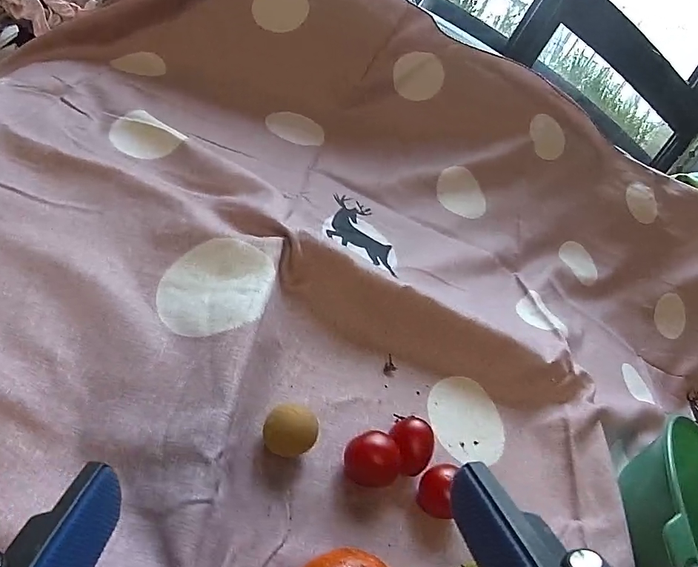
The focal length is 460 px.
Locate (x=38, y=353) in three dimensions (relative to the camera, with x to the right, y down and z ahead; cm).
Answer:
(-14.4, 2.9, 17.5)

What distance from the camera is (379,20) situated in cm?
50.1

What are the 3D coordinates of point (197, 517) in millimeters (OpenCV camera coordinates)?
(-51, 80, 134)

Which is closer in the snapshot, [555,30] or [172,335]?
[172,335]

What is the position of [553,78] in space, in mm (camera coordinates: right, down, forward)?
(635, -636, 1191)

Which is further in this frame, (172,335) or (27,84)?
(27,84)

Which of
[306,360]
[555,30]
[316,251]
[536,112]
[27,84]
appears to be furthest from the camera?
[555,30]

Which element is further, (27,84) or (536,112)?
(536,112)

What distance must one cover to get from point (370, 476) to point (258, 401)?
67 mm

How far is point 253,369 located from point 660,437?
0.978 feet

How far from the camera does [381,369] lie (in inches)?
11.12

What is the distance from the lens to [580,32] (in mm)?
1019

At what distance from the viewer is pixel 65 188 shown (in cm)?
25.3

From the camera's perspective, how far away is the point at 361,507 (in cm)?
20.5

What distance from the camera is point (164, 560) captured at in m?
0.120

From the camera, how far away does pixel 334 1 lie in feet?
1.608

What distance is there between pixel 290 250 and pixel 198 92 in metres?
0.289

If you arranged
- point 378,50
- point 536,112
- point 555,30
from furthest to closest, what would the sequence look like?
point 555,30, point 536,112, point 378,50

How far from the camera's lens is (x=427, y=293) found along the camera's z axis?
1.006 ft

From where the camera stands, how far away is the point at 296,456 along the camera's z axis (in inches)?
8.20

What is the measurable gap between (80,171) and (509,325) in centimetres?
35.6

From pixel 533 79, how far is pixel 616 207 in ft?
0.719

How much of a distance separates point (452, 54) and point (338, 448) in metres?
0.509
